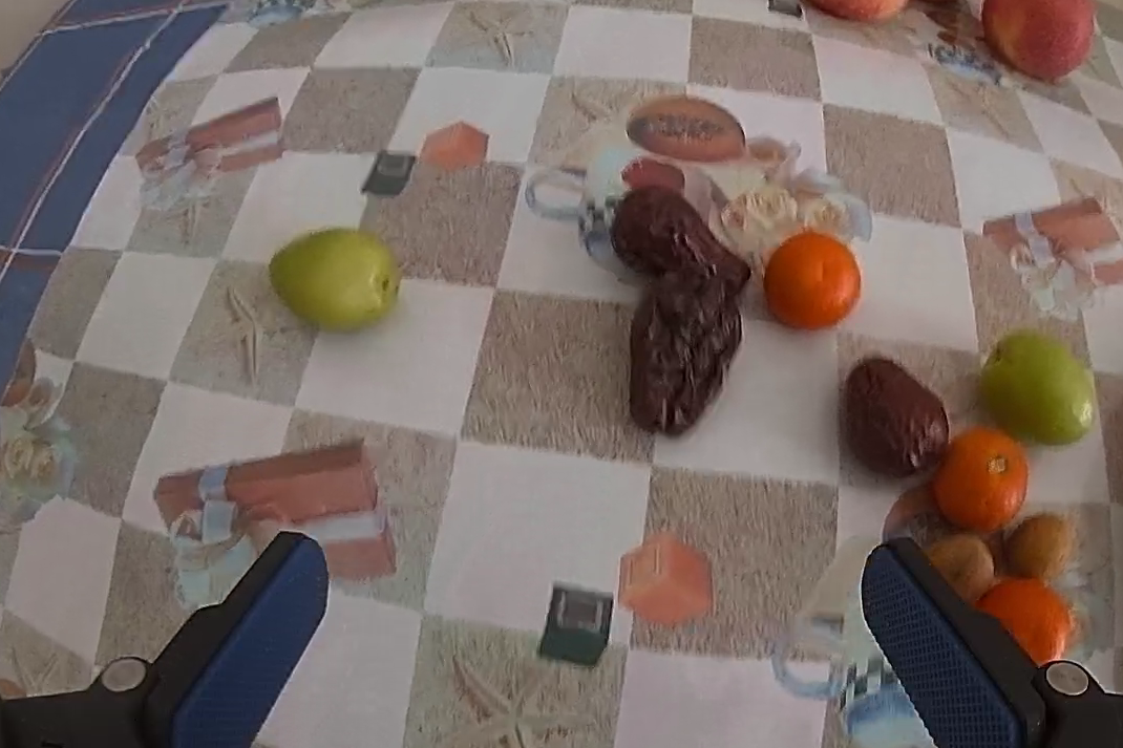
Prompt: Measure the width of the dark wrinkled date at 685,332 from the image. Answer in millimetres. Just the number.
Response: 34

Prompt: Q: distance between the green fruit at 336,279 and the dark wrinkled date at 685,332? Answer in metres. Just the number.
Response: 0.116

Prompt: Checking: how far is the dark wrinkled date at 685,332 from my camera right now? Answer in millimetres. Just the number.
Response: 197

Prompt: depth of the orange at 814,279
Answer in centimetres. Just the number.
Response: 20.6

